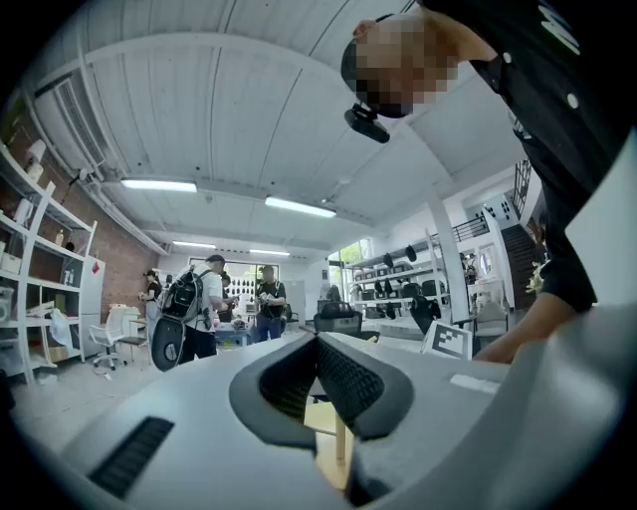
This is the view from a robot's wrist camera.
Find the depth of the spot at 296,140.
In this image, the depth of the spot at 296,140 is roughly 162.2 cm.
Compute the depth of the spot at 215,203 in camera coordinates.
The spot at 215,203 sits 267.3 cm from the camera.
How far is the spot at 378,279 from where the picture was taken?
The distance between the lens and the spot at 378,279 is 284.0 cm.
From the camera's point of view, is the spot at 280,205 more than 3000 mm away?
Nope
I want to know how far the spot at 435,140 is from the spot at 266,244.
The actual distance between the spot at 435,140 and the spot at 266,244 is close to 466.8 cm.
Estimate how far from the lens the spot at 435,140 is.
In camera coordinates, the spot at 435,140 has a depth of 145.7 cm.
